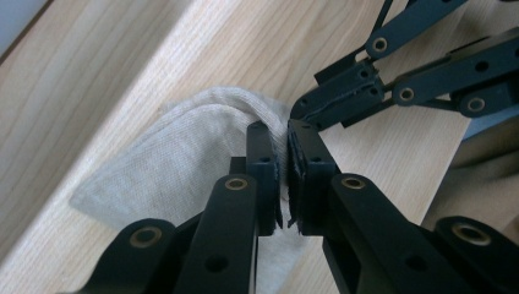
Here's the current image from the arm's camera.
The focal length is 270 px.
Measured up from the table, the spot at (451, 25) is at 0.0 centimeters.
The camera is 13.1 centimeters above the table.
